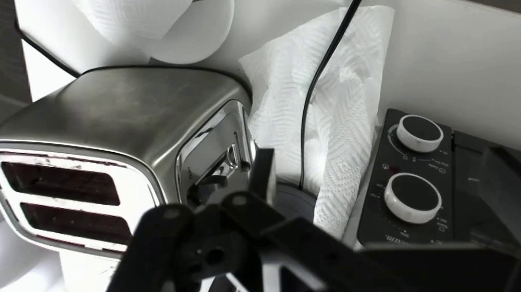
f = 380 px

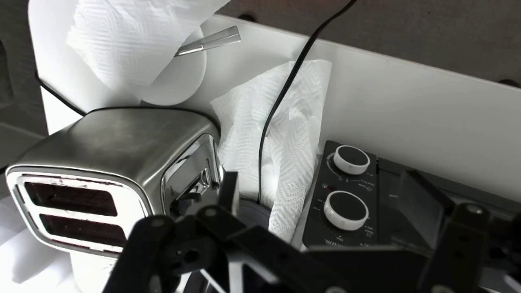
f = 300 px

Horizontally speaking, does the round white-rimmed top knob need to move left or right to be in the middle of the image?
left
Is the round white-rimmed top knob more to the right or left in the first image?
right
